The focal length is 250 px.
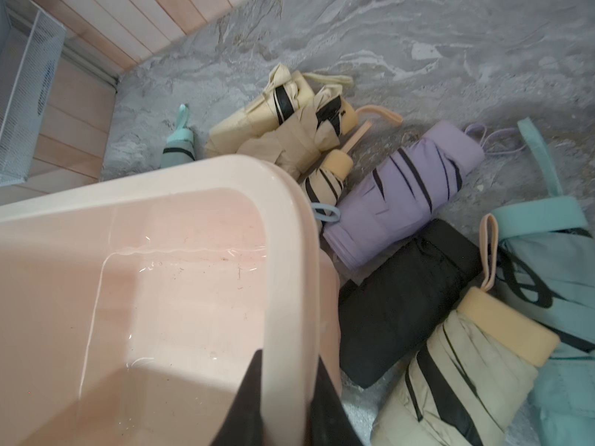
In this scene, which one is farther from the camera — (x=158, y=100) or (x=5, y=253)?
(x=158, y=100)

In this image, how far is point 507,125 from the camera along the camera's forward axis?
0.25 metres

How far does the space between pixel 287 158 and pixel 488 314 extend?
226 millimetres

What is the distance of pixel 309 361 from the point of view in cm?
6.8

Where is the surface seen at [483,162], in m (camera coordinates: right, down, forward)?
(0.181, -0.055, 0.249)

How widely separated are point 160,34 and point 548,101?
704mm

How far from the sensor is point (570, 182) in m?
0.22

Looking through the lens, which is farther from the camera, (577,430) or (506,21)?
(506,21)

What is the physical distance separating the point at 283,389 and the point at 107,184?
0.405ft

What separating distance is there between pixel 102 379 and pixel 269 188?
311mm

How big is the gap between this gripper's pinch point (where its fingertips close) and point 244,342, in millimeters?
149

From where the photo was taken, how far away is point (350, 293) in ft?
0.88

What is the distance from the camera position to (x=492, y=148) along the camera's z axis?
0.25 meters

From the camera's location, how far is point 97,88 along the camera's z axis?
0.62 meters

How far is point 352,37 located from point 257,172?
351 mm

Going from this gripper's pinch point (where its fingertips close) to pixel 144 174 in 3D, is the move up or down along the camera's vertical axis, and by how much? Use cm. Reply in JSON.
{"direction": "up", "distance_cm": 7.0}

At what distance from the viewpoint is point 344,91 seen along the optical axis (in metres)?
0.33

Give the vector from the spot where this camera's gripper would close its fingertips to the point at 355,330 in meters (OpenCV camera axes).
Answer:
(0.057, 0.044, 0.141)

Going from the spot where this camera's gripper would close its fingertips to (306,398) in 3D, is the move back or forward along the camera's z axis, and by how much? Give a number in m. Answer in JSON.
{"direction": "back", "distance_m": 0.031}

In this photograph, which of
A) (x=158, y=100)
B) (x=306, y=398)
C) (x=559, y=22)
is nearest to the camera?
(x=306, y=398)

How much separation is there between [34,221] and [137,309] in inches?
6.03

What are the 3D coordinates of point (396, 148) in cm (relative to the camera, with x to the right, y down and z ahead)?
(11.3, -7.9, 28.8)

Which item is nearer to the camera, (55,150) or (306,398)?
(306,398)

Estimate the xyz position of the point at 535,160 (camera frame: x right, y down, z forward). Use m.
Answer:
(0.214, -0.053, 0.233)

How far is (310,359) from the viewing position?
2.67 inches

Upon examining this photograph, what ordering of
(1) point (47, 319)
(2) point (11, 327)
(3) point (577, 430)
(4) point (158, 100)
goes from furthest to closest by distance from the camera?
1. (4) point (158, 100)
2. (1) point (47, 319)
3. (2) point (11, 327)
4. (3) point (577, 430)

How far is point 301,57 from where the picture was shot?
376 mm
